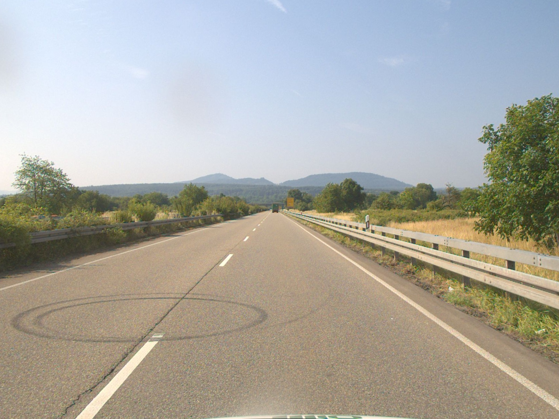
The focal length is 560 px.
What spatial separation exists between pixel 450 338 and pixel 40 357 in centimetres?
462

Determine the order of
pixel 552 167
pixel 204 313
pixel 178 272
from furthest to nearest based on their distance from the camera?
pixel 552 167
pixel 178 272
pixel 204 313

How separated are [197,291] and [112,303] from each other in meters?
1.70

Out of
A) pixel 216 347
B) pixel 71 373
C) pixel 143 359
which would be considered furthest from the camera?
pixel 216 347

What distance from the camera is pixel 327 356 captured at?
233 inches

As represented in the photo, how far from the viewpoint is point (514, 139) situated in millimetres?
24514

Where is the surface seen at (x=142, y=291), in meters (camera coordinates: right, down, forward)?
(-2.52, 1.43, 10.40)

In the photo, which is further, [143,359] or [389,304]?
[389,304]

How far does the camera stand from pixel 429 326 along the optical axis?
740cm

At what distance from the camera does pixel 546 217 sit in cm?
2283

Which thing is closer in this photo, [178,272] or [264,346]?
[264,346]

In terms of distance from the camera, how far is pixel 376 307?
885cm

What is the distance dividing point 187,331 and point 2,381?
2435mm

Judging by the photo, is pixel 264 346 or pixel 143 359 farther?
pixel 264 346

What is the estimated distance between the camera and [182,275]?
42.2 ft

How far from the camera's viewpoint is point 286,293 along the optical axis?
1033 centimetres

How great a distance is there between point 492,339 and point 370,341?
1517 millimetres

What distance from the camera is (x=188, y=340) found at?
6.66 metres

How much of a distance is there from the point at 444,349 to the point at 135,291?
20.0ft

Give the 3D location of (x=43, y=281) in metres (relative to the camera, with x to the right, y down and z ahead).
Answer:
(-4.95, 1.44, 11.91)

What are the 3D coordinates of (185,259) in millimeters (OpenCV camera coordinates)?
(-2790, 1409, 16839)

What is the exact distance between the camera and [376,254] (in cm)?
1902

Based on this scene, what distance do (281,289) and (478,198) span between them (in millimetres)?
18717
